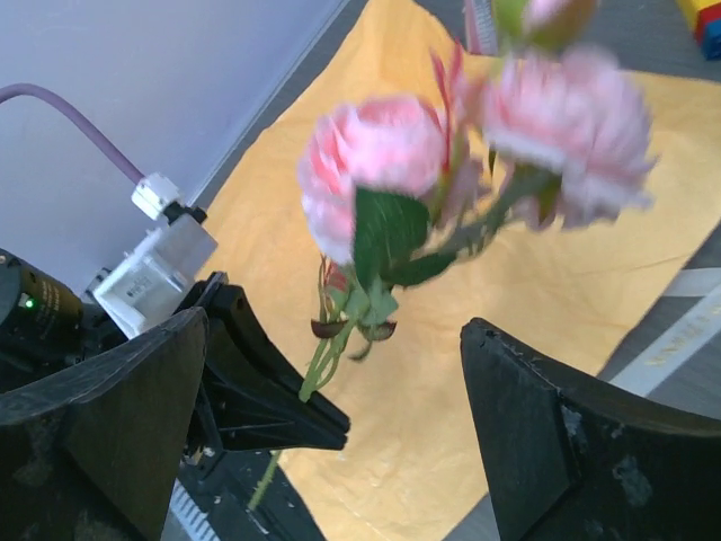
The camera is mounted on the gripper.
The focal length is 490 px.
Input: From the camera, how far is the spot at (361, 519)? I need it in mm.
Output: 461 mm
Input: Which object, the spot at (406, 425) or the spot at (223, 96), has more distance to the camera?
Output: the spot at (223, 96)
Input: What's the depth of the spot at (367, 92) in this frame? I need it in mm.
Output: 677 mm
Input: From this vantage point, how far off is the spot at (684, 296)? I need it in mm.
Output: 426 mm
